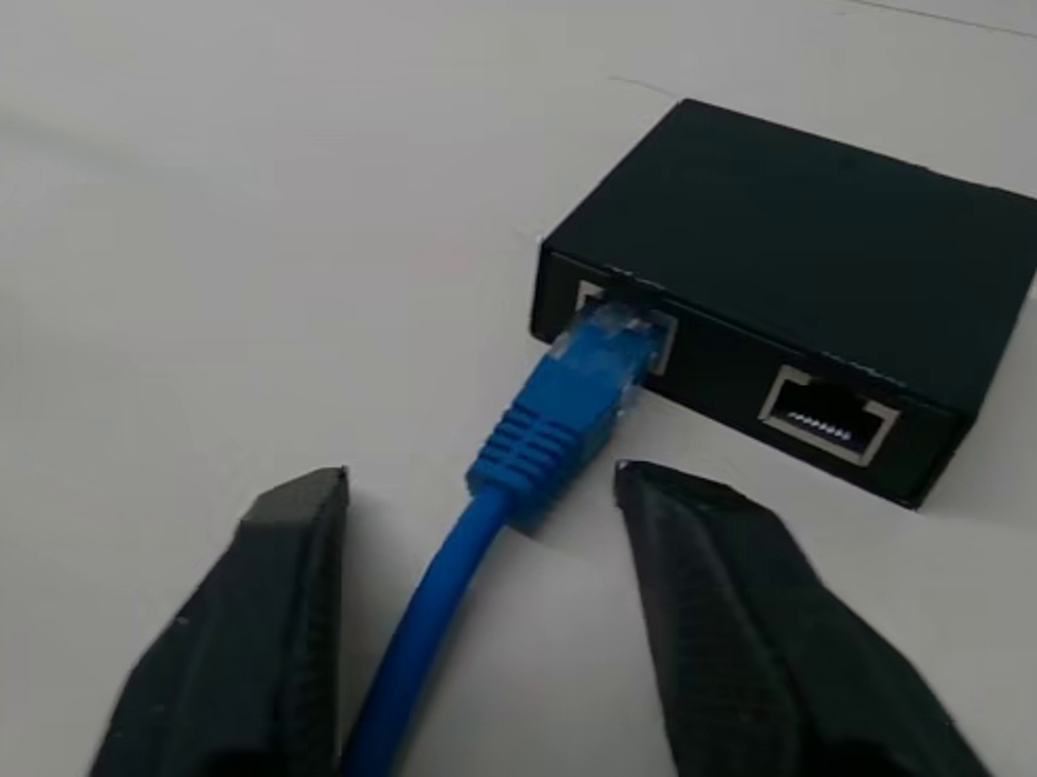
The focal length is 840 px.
Teleop here, how wide is the small black box so I can set the jaws? Round it.
0.06 m.
